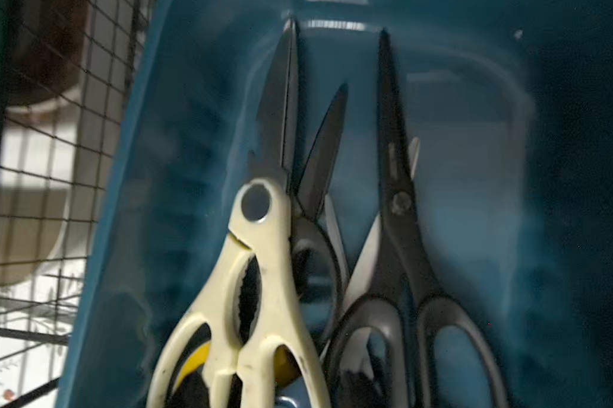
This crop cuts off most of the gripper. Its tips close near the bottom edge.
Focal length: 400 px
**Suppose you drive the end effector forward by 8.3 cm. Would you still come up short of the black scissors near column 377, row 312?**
No

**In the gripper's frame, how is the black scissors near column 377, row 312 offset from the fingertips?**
3.3 cm right, 3.2 cm down, 5.7 cm forward

